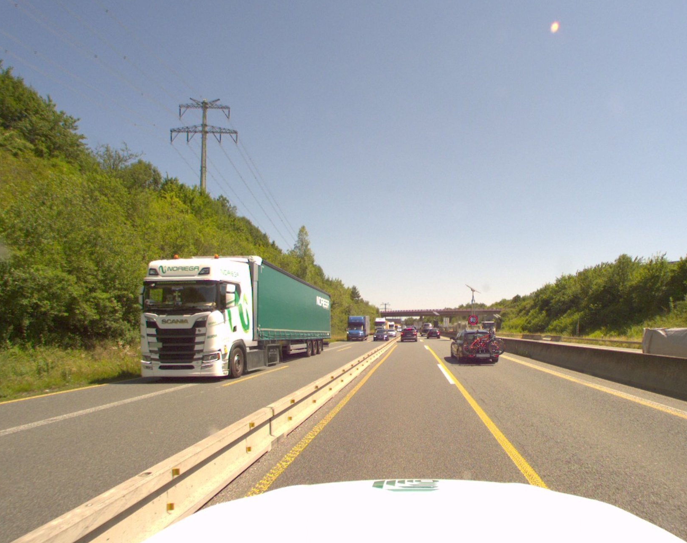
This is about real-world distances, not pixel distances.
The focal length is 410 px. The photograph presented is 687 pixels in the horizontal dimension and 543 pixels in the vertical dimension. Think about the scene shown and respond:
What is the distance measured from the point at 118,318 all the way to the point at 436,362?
42.2 ft

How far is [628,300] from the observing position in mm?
54401

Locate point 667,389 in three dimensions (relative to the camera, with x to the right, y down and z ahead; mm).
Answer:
(7394, 2600, 8089)

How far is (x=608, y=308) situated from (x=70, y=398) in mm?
70045

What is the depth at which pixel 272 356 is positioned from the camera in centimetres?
1668

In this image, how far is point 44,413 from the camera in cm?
841

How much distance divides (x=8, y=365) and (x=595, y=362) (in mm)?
17867

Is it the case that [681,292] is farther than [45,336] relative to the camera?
Yes

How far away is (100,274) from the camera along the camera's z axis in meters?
18.1

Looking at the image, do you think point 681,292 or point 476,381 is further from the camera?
point 681,292

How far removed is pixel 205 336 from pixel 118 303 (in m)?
6.48

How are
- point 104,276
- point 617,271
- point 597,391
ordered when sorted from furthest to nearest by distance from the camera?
point 617,271
point 104,276
point 597,391

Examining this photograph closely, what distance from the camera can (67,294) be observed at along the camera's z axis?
16.4 metres

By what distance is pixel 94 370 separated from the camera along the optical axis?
546 inches

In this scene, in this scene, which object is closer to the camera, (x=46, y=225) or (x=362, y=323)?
(x=46, y=225)

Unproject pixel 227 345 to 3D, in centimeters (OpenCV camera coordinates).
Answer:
(-350, 233, 1322)

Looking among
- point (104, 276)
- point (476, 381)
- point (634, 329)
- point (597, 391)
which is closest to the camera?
point (597, 391)

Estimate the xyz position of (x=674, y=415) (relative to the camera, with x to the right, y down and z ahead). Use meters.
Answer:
(5.57, 2.36, 5.92)

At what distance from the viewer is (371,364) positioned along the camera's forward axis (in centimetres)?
1704

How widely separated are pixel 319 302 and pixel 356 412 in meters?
18.2

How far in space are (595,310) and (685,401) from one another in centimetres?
6267

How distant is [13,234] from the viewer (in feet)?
49.6

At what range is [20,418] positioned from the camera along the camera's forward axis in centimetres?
780
